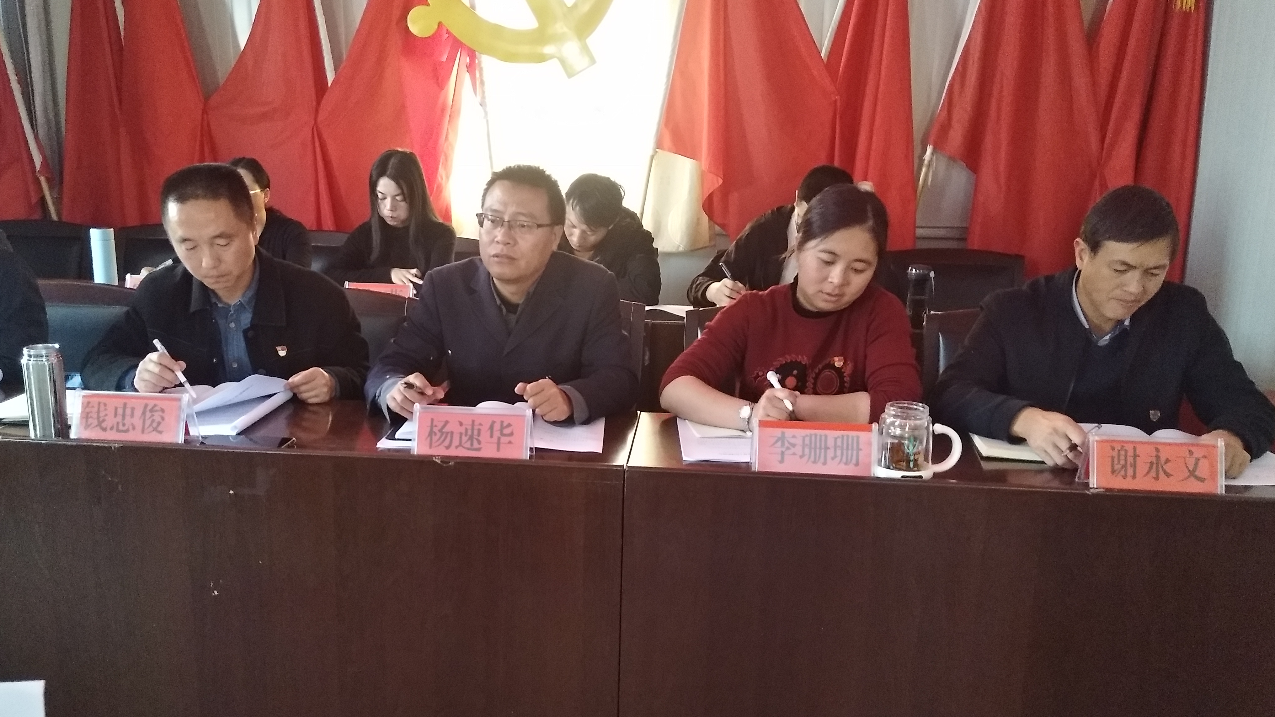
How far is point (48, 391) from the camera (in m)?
1.935
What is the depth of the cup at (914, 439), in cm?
181.2
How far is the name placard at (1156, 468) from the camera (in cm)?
175.3
